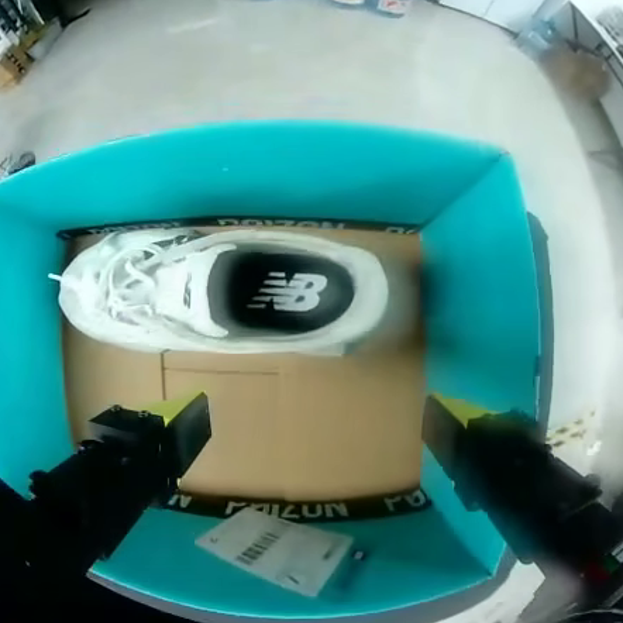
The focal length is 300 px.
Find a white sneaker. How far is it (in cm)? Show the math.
Position in the image: (152, 286)
Edges: (223, 351), (224, 233)
Span in pixels = sqrt((224 - 223)^2 + (351 - 233)^2) = 118 px
Physical span ≈ 6.8 cm
Depth = focal length * physical span / span in pixels = 300 * 6.8 / 118 = 17.3 cm
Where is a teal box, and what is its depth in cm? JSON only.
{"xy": [450, 188], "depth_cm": 18.6}
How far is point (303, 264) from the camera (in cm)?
22.7
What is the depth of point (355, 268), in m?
0.158
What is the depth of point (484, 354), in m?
0.173
